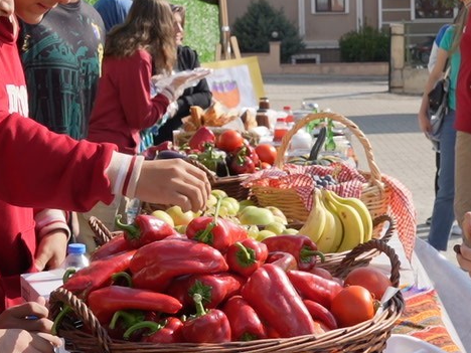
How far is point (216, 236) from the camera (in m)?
2.477
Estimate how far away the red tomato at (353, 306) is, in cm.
230.9
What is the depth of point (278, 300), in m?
2.197
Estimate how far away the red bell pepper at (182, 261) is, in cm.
229.3
